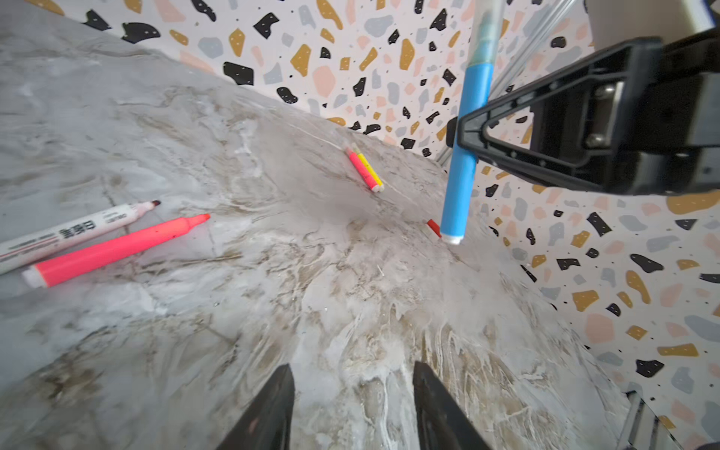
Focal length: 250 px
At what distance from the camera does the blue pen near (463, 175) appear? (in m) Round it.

0.16

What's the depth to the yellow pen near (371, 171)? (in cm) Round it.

50

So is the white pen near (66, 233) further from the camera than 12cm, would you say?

yes

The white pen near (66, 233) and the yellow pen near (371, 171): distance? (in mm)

415

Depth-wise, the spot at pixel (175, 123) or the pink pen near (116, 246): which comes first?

pink pen near (116, 246)

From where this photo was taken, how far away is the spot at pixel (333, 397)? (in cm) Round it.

22

